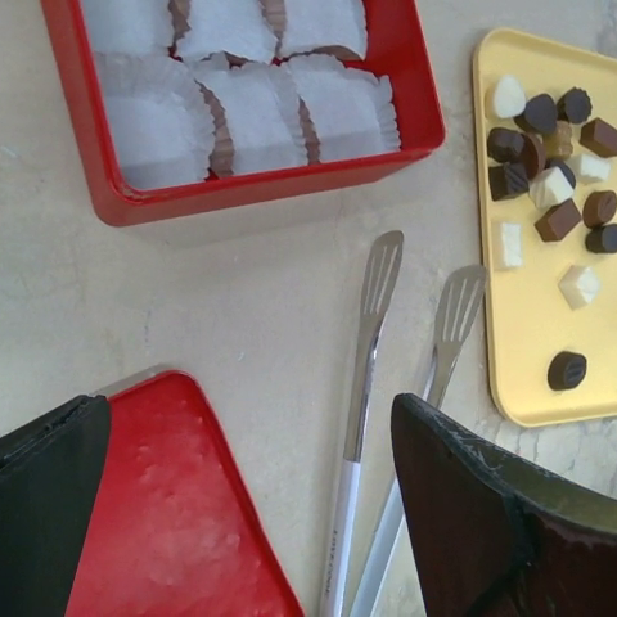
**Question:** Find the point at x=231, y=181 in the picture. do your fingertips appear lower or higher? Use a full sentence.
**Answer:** In the picture, the fingertips appear lower than the point at x=231, y=181.

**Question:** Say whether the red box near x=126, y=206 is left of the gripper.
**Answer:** Yes

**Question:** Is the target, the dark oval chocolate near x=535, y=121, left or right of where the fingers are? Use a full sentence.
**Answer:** For alignment with the dark oval chocolate near x=535, y=121, the direction of travel is right.

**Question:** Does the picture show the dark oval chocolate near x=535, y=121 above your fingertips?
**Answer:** Yes.

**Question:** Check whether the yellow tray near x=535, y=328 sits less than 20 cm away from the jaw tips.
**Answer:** No

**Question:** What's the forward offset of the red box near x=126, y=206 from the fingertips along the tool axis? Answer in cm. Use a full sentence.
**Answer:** To be level with the red box near x=126, y=206, the gripper must still advance 13.2 cm.

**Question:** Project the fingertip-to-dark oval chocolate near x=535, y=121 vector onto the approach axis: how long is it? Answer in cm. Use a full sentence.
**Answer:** The fingertips would draw even with the dark oval chocolate near x=535, y=121 after a forward move of 31.5 cm.

